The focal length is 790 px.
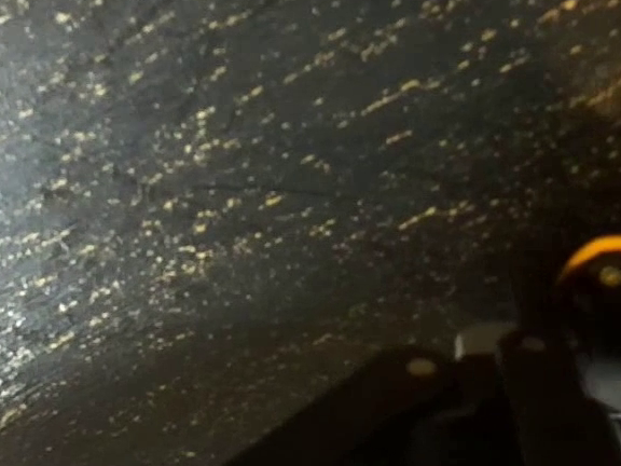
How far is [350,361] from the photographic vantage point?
18.0cm

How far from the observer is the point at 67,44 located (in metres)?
0.167

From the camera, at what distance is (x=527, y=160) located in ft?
0.521

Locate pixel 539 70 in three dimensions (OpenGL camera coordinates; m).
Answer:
(0.046, 0.033, -0.153)

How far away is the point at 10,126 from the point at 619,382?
132 millimetres

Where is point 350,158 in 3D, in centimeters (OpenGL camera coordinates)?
(0.9, 1.6, -16.5)

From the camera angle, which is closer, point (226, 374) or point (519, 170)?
point (519, 170)

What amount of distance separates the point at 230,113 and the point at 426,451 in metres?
0.083

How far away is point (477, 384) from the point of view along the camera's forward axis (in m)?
0.120

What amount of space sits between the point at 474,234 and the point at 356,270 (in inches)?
1.06

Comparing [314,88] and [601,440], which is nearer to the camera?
[601,440]

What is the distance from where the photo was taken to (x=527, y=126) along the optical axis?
0.157 meters

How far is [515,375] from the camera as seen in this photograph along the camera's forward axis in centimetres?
11.4

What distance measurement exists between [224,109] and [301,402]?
69 mm

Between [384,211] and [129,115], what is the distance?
0.183 ft

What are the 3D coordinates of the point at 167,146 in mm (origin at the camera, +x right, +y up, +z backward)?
(-29, 18, -171)

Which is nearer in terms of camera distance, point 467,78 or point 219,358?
point 467,78

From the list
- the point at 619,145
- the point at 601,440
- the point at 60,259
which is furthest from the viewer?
the point at 60,259

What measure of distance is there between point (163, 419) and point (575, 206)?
0.107 metres

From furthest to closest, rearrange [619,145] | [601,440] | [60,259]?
[60,259], [619,145], [601,440]

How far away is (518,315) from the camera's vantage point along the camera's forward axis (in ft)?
0.558

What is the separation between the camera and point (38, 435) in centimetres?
19.9

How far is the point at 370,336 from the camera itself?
177 mm
